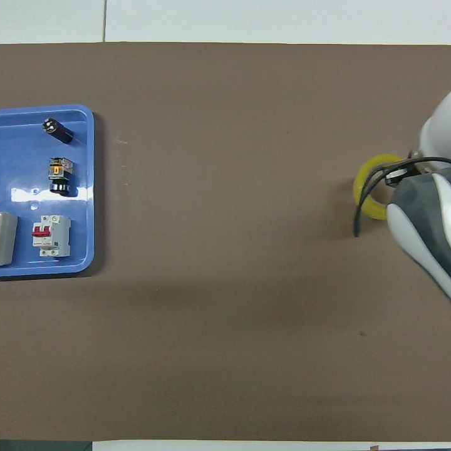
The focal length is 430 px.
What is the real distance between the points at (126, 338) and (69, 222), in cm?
25.5
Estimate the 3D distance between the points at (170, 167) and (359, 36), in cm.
48.2
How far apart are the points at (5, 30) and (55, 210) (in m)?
0.41
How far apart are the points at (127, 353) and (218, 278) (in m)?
0.23
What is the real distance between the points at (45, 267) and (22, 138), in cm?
27.6
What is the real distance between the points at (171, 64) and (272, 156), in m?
0.28
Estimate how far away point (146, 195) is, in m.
0.87
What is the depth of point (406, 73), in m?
0.89
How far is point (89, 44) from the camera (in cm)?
89.9
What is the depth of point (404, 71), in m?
0.89
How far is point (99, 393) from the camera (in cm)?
81.4
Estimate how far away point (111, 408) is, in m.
0.81
